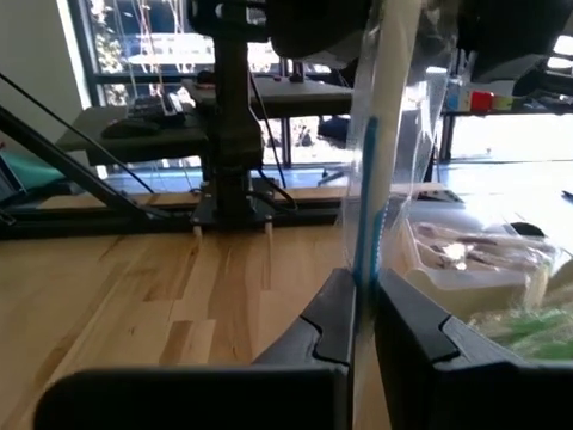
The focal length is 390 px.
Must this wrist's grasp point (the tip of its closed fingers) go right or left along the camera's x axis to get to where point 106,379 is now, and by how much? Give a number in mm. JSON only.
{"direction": "left", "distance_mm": 39}

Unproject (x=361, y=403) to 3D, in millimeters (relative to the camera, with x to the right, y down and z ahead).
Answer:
(60, 151, 307)

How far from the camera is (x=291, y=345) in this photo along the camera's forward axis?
0.06 metres

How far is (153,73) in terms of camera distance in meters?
3.35

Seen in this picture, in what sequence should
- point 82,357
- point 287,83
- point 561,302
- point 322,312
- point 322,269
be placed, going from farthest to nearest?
point 287,83
point 322,269
point 82,357
point 561,302
point 322,312

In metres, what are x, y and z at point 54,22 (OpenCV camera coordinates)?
(-1.660, -1.391, 2.989)

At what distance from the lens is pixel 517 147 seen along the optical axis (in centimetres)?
340.3

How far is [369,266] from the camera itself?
0.09 meters

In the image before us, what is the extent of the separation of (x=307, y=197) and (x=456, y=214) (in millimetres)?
268

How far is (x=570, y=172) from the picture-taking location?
3.29 metres

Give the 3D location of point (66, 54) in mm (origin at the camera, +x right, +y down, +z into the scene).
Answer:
(-1627, -1197, 3080)

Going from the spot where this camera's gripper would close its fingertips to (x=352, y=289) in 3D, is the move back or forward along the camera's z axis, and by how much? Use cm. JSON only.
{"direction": "back", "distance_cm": 2.0}

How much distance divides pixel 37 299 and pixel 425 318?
19.97 inches

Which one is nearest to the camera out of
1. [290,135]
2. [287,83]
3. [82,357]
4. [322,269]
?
[82,357]

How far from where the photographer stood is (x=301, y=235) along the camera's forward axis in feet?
1.92

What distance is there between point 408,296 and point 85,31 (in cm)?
379.7

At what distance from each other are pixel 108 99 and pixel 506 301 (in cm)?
367.0

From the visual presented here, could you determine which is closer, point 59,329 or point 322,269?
point 59,329

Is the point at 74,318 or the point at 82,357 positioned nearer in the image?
the point at 82,357

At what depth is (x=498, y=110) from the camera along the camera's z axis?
79.39 inches

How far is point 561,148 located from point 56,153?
4.09 meters

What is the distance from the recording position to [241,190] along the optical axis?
0.61 m

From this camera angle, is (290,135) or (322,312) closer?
(322,312)

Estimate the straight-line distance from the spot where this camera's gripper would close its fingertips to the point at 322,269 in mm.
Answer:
394

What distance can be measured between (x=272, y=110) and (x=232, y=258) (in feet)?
2.03

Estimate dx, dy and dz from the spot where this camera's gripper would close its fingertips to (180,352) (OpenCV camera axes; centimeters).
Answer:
(-12.0, 11.0, 26.8)

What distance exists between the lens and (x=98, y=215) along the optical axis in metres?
0.64
